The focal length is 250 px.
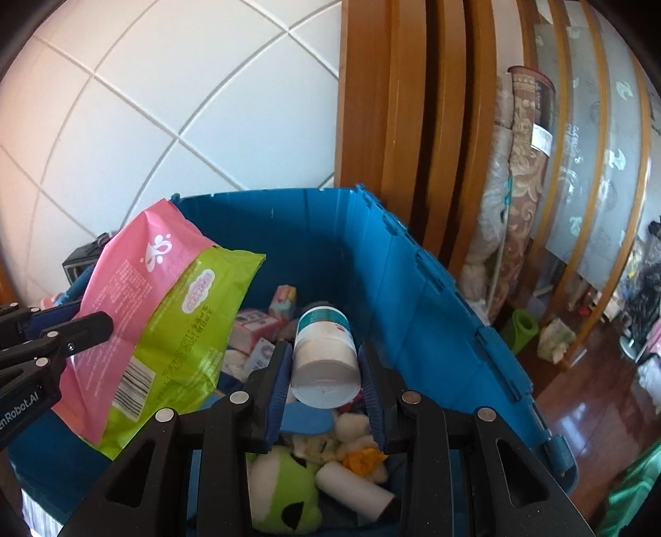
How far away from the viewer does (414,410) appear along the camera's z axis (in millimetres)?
67

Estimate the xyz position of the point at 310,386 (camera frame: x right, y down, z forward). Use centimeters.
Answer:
(-0.8, 4.8, 10.6)

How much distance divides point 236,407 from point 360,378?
5.6 cm

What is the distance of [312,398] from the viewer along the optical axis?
0.362 ft

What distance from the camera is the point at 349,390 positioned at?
0.353ft

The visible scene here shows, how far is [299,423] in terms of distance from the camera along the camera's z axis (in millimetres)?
288

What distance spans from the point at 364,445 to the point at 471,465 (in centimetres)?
29.0

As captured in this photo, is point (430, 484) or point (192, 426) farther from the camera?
point (192, 426)

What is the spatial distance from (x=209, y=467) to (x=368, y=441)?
1.031ft

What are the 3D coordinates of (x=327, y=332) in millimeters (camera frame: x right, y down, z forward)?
(0, 26, 120)

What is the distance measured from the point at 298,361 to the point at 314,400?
0.024 meters

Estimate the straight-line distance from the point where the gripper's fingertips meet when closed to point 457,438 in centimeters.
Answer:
8.1

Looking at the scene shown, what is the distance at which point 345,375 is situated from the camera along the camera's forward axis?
10.3 cm

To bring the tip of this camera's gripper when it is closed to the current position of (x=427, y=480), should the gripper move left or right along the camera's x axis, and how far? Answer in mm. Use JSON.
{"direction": "right", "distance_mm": 22}

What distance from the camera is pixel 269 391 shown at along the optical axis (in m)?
0.080

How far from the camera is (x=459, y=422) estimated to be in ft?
0.210

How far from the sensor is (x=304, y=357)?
0.349ft

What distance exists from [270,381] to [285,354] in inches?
0.83

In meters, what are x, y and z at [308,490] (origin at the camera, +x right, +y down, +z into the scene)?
(-0.024, 0.255, 0.226)

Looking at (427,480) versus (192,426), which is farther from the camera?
(192,426)

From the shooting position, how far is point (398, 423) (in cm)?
6.7

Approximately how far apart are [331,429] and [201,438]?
0.956 feet

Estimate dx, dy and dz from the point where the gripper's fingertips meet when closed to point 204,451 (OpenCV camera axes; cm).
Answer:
(-3.3, 0.9, -8.0)
